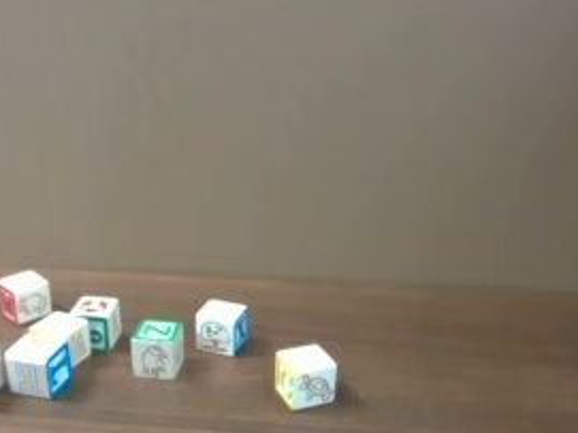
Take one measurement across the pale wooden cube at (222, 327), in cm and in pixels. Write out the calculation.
Real span ≈ 3.9 cm
Opposite edges: (195, 323), (247, 332)
Apparent span = √((247 - 195)² + (332 - 323)²) = 53 px
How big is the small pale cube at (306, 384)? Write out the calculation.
Real span ≈ 3.9 cm
Opposite edges: (306, 346), (306, 406)
Apparent span = 406 - 346 = 60 px
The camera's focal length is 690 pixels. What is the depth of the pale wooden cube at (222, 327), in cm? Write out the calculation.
Distance from the camera = focal length × real span / apparent span = 690 × 3.9 / 53 = 50.8 cm
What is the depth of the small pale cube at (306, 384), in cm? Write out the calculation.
Distance from the camera = focal length × real span / apparent span = 690 × 3.9 / 60 = 44.9 cm
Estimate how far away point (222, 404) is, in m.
0.453
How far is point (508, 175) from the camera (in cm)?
58.5
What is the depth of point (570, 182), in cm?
58.5
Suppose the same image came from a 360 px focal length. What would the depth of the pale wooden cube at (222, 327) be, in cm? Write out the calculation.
Distance from the camera = focal length × real span / apparent span = 360 × 3.9 / 53 = 26.5 cm
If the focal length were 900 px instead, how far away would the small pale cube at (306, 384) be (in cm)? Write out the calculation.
Distance from the camera = focal length × real span / apparent span = 900 × 3.9 / 60 = 58.5 cm
